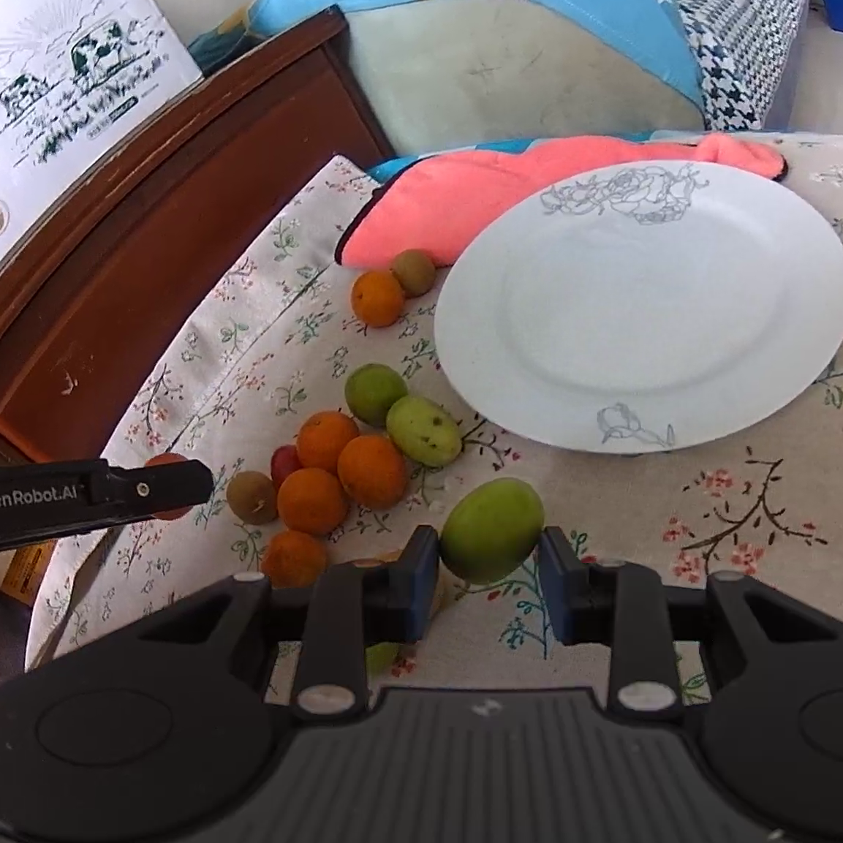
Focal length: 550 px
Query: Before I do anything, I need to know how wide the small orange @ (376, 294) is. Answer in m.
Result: approximately 0.032 m
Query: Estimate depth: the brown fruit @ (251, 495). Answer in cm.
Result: approximately 24.4 cm
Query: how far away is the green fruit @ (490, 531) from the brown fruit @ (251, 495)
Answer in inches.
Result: approximately 6.1 in
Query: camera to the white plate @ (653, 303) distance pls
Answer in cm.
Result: approximately 24.4 cm
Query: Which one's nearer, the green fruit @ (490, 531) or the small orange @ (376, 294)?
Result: the green fruit
